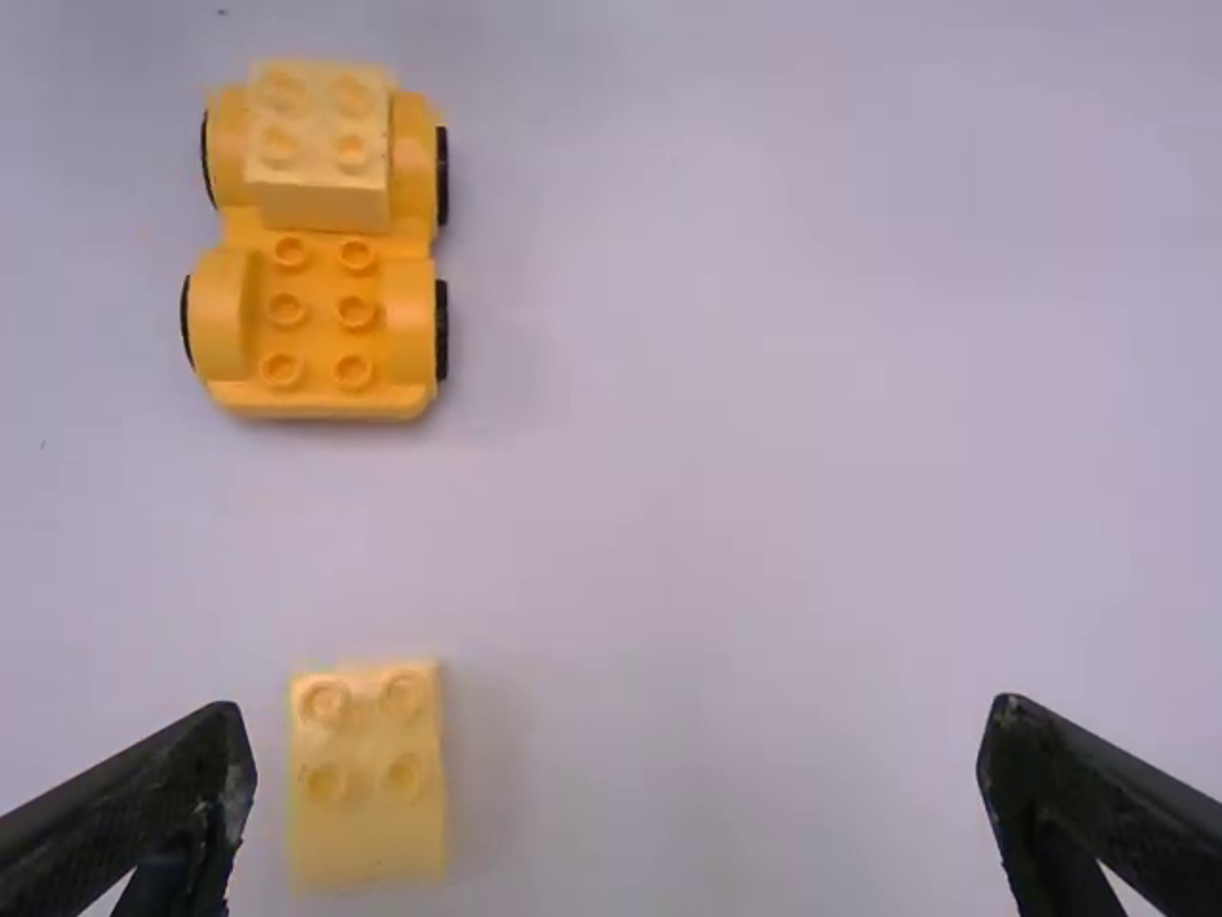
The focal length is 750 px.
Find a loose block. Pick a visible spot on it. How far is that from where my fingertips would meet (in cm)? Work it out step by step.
Where the fingertips would meet: at (619, 742), depth ≈ 9.5 cm
Loose block: at (369, 780), depth ≈ 15.8 cm
Forward = object depth - fingertip depth = 15.8 - 9.5 = 6.3 cm
Right of the fingertips ≈ -5.2 cm
Down from the fingertips ≈ 3.1 cm
Straight-line distance = √(forward² + right² + down²) = √(6.3² + (-5.2)² + 3.1²) = 8.7 cm
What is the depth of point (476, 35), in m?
0.245
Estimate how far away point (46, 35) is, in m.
0.213
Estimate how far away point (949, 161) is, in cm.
27.2
